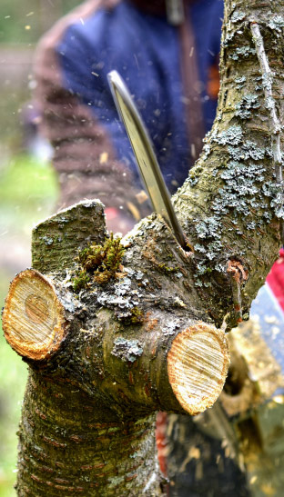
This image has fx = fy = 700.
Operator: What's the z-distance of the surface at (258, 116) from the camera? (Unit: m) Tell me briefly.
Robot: Somewhere near 0.632 m.
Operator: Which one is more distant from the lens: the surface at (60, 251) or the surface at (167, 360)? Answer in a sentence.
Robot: The surface at (60, 251) is further.
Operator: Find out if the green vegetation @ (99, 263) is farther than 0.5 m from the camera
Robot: Yep.
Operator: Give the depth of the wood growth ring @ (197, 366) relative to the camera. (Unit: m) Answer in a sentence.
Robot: The wood growth ring @ (197, 366) sits about 0.534 m away.
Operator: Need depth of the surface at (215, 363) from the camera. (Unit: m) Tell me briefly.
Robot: Somewhere near 0.540 m.
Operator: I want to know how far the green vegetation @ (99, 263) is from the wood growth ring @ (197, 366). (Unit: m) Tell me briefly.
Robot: Estimated: 0.128 m.
